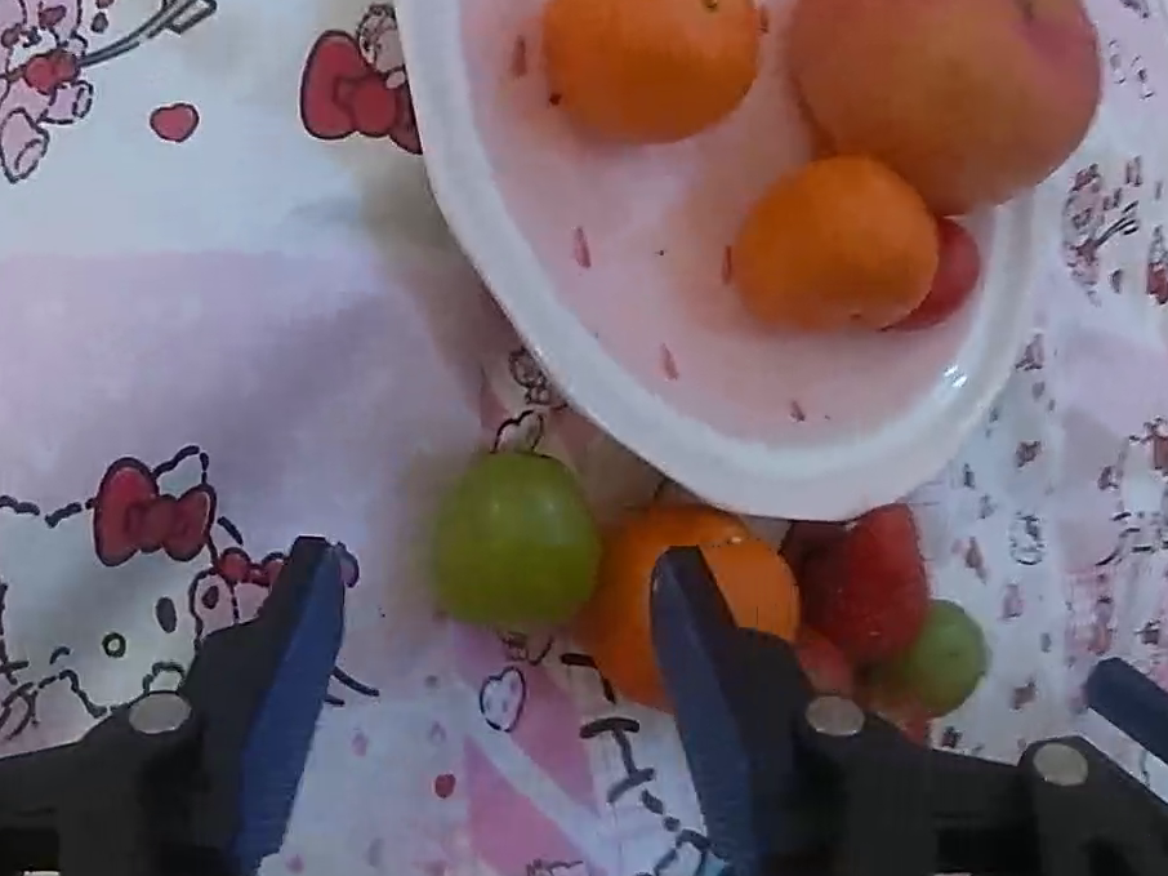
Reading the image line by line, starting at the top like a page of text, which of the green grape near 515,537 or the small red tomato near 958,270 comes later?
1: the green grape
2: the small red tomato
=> 1
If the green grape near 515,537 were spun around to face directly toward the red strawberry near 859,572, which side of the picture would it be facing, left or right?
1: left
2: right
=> 2
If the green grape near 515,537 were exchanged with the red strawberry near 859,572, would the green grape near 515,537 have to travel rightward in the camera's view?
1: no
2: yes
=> 2
